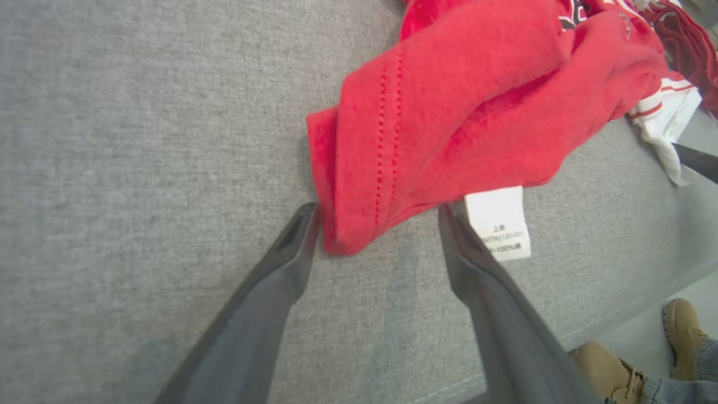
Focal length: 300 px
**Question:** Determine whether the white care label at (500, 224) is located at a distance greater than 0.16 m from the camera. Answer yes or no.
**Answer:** No

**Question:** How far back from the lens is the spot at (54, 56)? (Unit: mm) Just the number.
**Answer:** 85

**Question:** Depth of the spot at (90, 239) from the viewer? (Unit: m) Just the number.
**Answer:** 0.082

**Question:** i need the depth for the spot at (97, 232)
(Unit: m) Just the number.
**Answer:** 0.082

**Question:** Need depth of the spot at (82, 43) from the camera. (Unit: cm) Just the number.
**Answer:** 8.9

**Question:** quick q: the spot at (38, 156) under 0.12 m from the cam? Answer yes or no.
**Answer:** Yes

